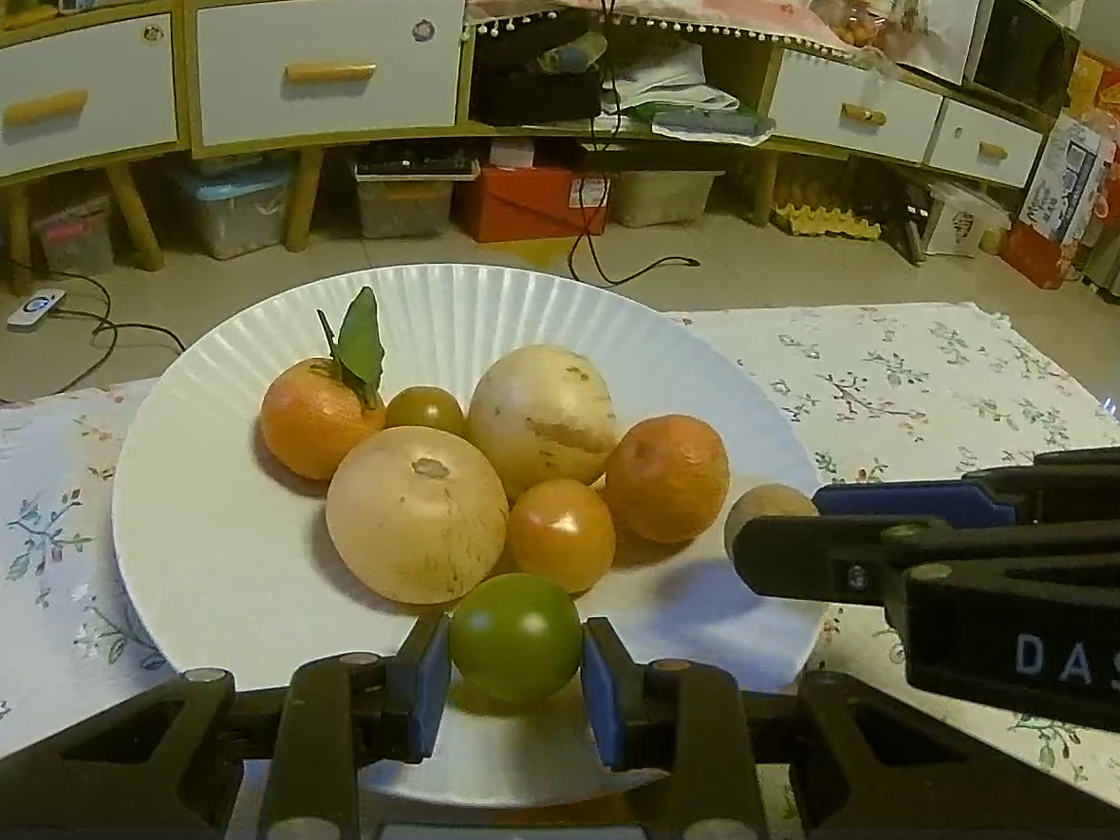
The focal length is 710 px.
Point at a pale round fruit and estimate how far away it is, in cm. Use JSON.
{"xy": [418, 517], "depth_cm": 18.0}
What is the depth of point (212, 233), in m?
0.948
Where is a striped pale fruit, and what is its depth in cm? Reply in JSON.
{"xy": [541, 417], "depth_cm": 20.7}
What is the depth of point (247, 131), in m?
0.835
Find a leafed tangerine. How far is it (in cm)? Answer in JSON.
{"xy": [318, 417], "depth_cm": 19.9}
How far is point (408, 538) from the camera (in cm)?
17.9
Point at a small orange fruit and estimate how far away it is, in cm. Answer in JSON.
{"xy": [562, 533], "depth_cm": 19.1}
